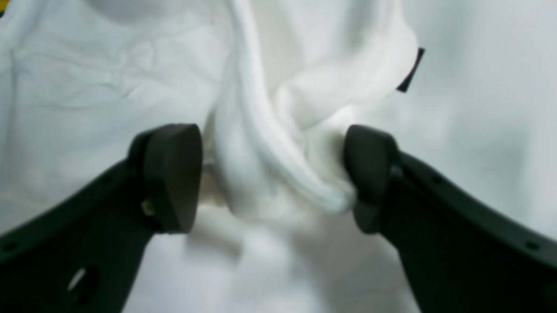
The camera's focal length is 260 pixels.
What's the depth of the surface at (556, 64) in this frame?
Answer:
11cm
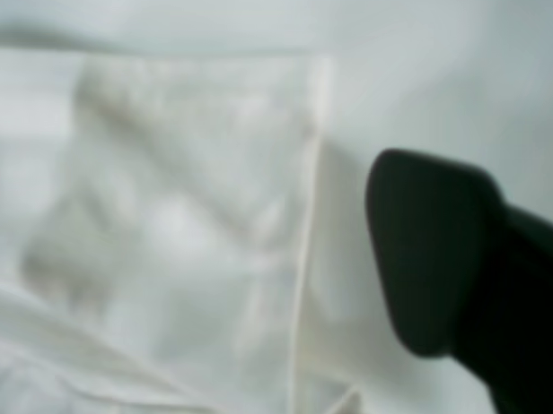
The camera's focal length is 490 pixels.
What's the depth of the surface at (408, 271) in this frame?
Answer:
9cm
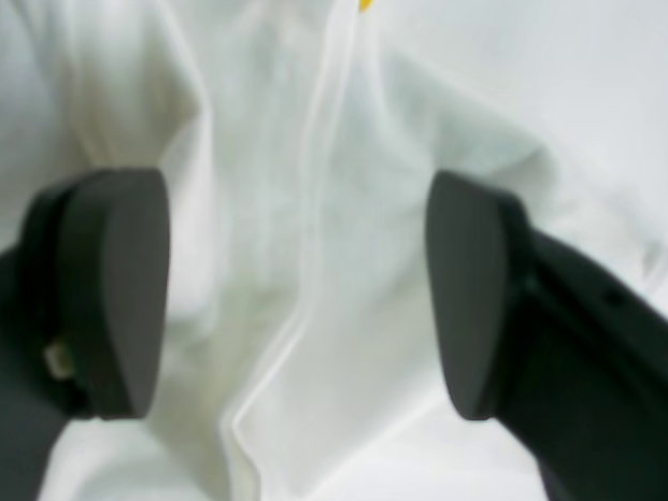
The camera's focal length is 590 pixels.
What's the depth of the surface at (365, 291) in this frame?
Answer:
19cm
